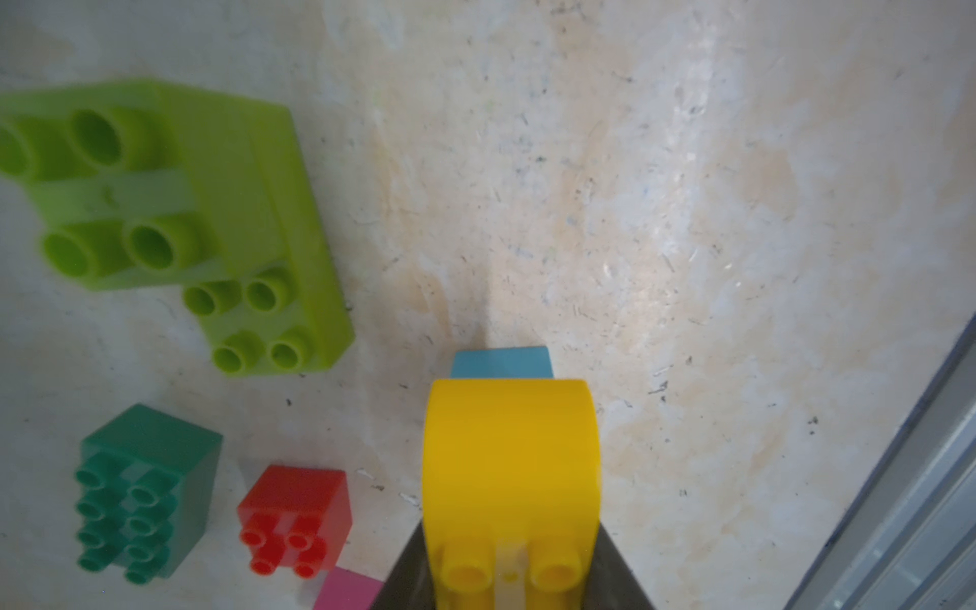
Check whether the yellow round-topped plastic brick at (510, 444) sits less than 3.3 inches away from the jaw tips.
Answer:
yes
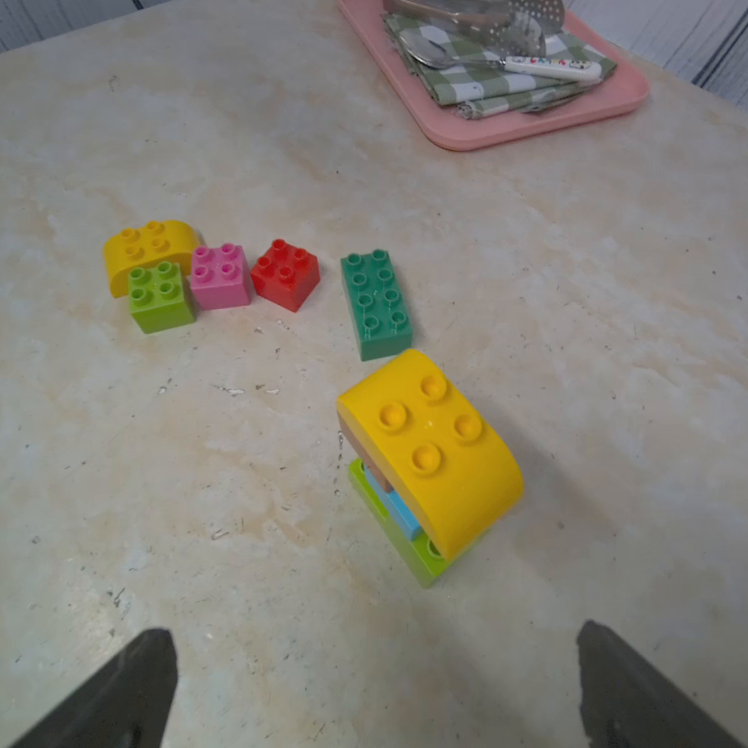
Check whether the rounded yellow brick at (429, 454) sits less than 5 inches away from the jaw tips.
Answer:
yes
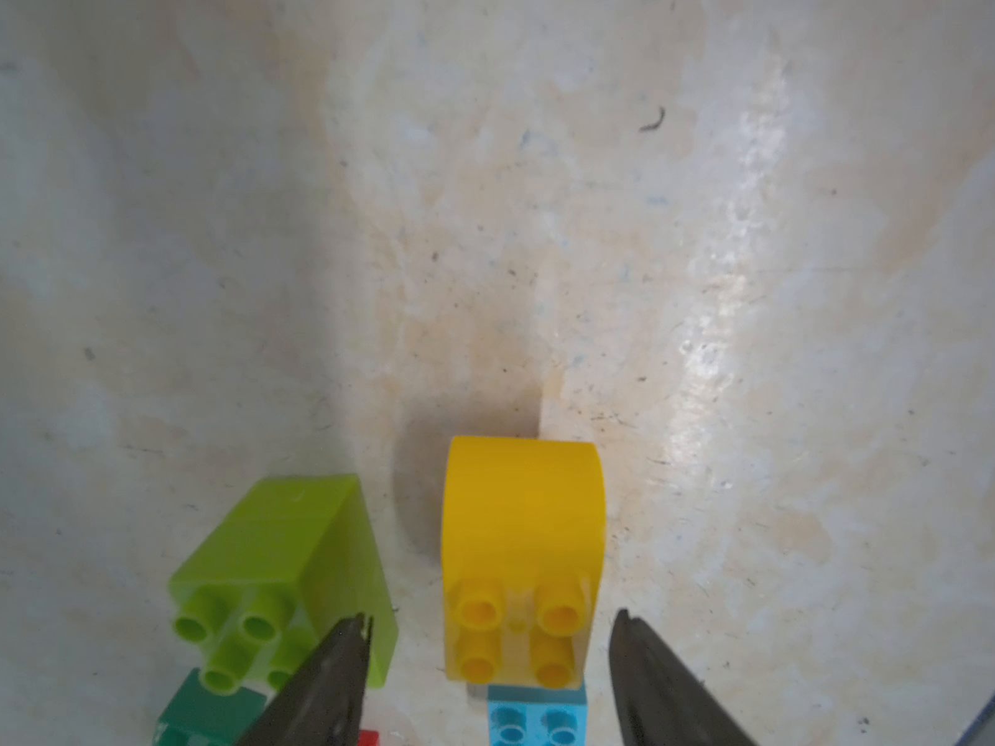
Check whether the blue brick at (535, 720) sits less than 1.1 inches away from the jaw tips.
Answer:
no
